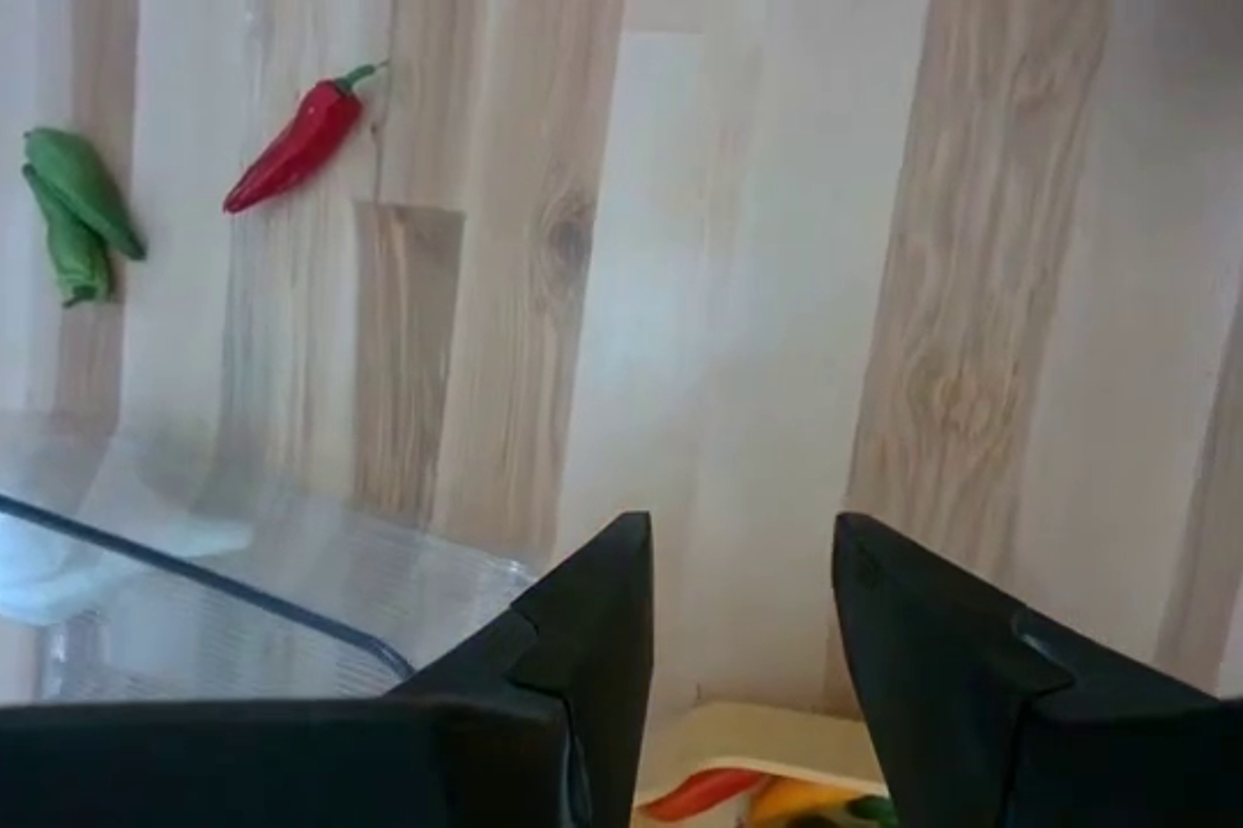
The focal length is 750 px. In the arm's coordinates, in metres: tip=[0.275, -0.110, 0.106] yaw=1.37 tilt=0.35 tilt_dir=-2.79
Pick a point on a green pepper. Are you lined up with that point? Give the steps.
Green pepper: at (60, 157)
Where the gripper would land: (783, 466)
Gap right in the picture ≈ -0.248 m
Gap up in the picture ≈ 0.104 m
Picture right, in the arm's axes = (cos(yaw), sin(yaw)) = (cos(1.37), sin(1.37)) = (0.199, 0.980)
Picture up, in the arm's axes = (-sin(yaw), cos(yaw)) = (-0.980, 0.199)
Move = gap right × picture right + gap up × picture up = -0.248 × (0.199, 0.980) + 0.104 × (-0.980, 0.199) = (-0.151, -0.222) m
New position = tip + move = (0.275, -0.110) + (-0.151, -0.222) = (0.124, -0.332) m
Length of the move = √((-0.151)² + (-0.222)²) = 0.268 m
Lined up (within 0.02 m)? 0.268 ≥ 0.02, so no
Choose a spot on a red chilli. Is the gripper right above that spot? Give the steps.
Red chilli: at (328, 116)
Where the gripper would land: (783, 466)
Gap right in the picture ≈ -0.141 m
Gap up in the picture ≈ 0.109 m
Picture right, in the arm's axes = (cos(yaw), sin(yaw)) = (cos(1.37), sin(1.37)) = (0.199, 0.980)
Picture up, in the arm's axes = (-sin(yaw), cos(yaw)) = (-0.980, 0.199)
Move = gap right × picture right + gap up × picture up = -0.141 × (0.199, 0.980) + 0.109 × (-0.980, 0.199) = (-0.135, -0.116) m
New position = tip + move = (0.275, -0.110) + (-0.135, -0.116) = (0.140, -0.226) m
Length of the move = √((-0.135)² + (-0.116)²) = 0.178 m
Lined up (within 0.02 m)? 0.178 ≥ 0.02, so no
